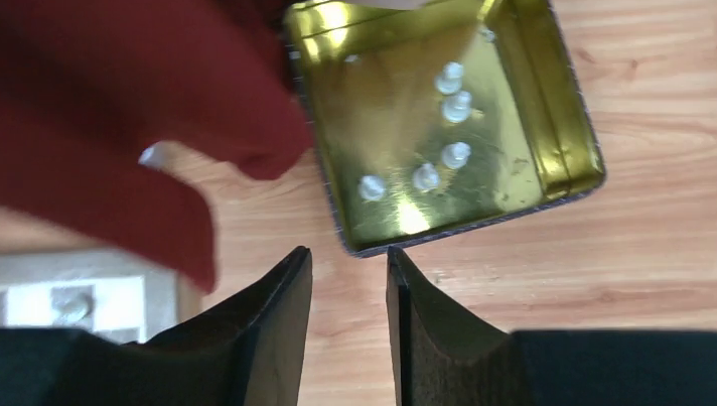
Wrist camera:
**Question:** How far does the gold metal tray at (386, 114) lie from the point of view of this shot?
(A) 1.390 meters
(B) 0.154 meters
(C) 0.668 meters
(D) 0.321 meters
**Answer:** (D) 0.321 meters

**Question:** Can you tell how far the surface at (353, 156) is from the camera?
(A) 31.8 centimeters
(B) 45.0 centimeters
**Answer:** (A) 31.8 centimeters

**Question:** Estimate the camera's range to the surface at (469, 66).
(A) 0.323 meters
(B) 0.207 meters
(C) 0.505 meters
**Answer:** (A) 0.323 meters

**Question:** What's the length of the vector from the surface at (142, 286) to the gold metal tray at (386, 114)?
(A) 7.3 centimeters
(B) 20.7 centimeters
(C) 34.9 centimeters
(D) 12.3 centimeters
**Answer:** (B) 20.7 centimeters

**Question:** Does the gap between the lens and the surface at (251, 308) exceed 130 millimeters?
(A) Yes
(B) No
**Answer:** (B) No

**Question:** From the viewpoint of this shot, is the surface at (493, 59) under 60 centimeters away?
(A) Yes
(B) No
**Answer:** (A) Yes

